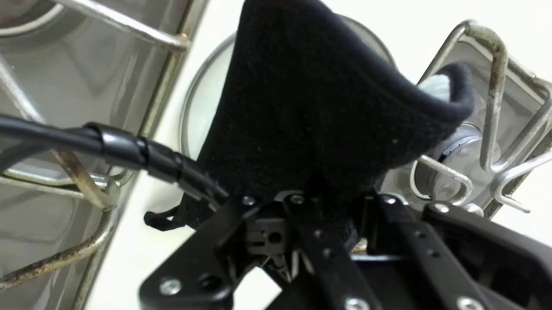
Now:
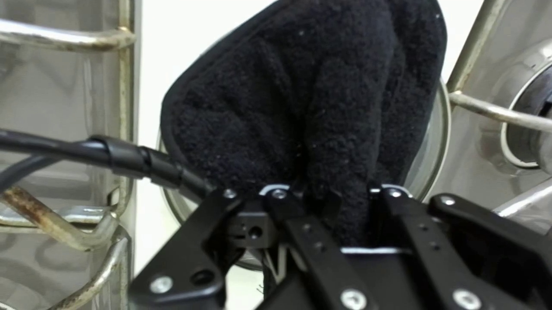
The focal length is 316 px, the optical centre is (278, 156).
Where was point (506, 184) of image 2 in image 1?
hidden
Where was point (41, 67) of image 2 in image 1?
[93, 45]
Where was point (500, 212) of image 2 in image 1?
hidden
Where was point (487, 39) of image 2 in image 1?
hidden
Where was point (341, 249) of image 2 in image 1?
on the gripper
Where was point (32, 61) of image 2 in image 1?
[87, 38]
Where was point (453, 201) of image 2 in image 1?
moved
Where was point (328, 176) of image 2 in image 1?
moved
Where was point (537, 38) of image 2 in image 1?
hidden
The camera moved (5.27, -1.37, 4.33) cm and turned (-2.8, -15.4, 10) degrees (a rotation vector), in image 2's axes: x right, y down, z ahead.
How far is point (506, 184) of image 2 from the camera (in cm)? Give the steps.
Same point in image 1: hidden, so can't triangulate
Estimated depth: about 25.6 cm
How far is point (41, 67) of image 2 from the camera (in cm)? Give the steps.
Same point in image 1: (93, 45)
Lens distortion: small
Without the rotation = (93, 45) rotated by (2.8, 15.4, -10) degrees = (176, 65)
Parallax in x = 176 - 41 = 135 px
Pixels from centre = 176 - 278 = -102 px
Depth = (focal length * move right - pixels from centre * move ahead) / parallax = (316 * 5.27 - (-102) * 4.33) / 135 = (1665.32 - (-441.66)) / 135 = 2106.98 / 135 = 15.6 cm
